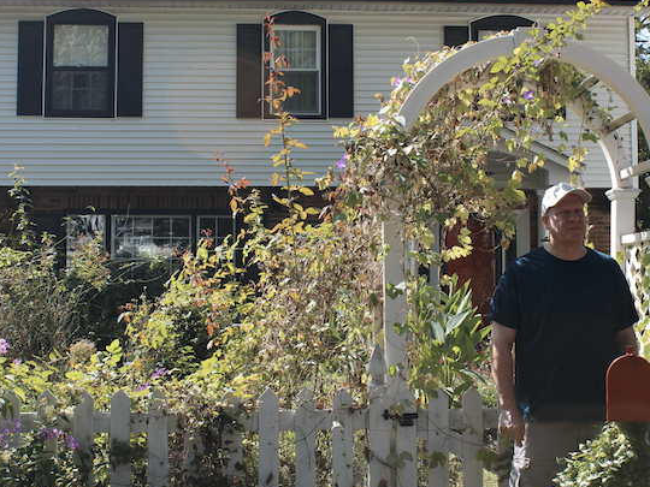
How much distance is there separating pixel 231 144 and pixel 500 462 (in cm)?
773

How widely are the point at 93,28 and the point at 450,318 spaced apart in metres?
7.91

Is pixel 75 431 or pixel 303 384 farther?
pixel 303 384

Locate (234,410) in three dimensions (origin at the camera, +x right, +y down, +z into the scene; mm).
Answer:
(-410, 754, 3122)

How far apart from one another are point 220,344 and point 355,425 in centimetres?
178

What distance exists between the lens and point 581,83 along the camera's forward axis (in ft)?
13.2

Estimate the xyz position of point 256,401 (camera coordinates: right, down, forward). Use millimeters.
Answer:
(-320, 739, 3248)

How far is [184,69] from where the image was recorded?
10203 millimetres

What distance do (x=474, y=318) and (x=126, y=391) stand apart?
251 centimetres

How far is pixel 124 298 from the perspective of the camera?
863 centimetres

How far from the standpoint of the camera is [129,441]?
123 inches

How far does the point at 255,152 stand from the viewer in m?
10.2

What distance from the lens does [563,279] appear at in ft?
9.45

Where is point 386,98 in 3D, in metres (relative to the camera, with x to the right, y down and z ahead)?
(0.97, -2.29, 10.74)

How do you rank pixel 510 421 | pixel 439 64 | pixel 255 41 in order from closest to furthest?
pixel 510 421 < pixel 439 64 < pixel 255 41

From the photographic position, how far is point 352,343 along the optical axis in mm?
4080

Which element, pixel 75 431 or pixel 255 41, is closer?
pixel 75 431

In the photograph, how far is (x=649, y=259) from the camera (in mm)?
3733

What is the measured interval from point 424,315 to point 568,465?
159 cm

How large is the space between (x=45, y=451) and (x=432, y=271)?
7282mm

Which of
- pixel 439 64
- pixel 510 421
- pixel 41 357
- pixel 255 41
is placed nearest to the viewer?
pixel 510 421

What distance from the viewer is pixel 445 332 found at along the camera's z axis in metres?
4.63

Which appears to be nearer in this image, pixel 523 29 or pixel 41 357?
pixel 523 29
